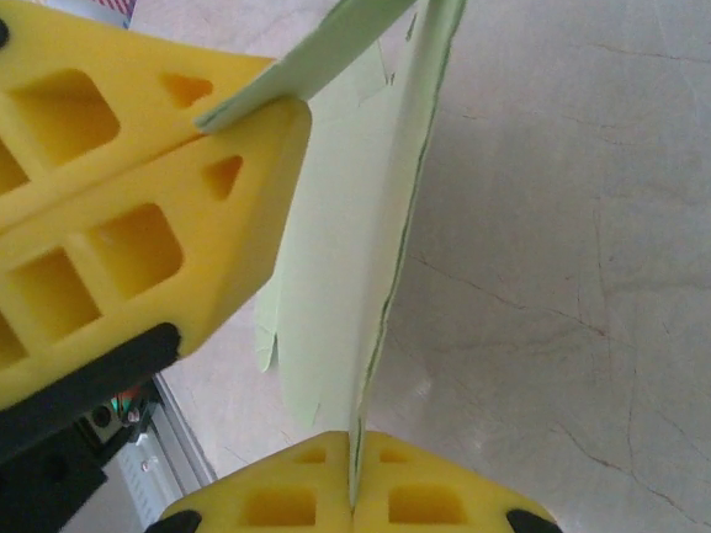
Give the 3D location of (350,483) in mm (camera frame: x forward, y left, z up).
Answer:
(69, 1, -31)

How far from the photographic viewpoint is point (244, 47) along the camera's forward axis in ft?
1.336

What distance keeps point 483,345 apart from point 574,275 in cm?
5.5

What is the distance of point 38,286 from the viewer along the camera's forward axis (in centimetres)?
6.3

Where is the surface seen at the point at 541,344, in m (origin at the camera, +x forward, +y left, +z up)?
(0.222, -0.085, -0.036)

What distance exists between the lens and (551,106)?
22.8cm

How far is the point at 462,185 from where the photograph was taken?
25.6cm

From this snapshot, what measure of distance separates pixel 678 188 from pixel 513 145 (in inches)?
2.93

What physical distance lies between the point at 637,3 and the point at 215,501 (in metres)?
0.244

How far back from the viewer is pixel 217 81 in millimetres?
66

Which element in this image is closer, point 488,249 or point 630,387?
point 630,387

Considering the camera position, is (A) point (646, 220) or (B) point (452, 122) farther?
(B) point (452, 122)

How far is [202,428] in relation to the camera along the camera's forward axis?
16.03 inches

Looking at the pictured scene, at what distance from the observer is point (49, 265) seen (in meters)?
0.065

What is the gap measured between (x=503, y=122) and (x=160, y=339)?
220 millimetres

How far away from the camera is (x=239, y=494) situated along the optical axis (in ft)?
0.222

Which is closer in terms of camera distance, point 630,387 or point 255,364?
point 630,387

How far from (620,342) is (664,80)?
0.108 m

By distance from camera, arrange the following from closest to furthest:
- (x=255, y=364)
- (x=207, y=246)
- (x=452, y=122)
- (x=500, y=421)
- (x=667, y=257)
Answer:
1. (x=207, y=246)
2. (x=667, y=257)
3. (x=500, y=421)
4. (x=452, y=122)
5. (x=255, y=364)

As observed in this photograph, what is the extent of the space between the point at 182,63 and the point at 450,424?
0.744ft

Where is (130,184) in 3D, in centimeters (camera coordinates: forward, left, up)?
(6.4, 3.0, 1.1)

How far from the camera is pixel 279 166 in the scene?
7.0 cm

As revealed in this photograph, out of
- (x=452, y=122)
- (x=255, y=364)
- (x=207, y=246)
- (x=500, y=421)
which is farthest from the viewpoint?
(x=255, y=364)
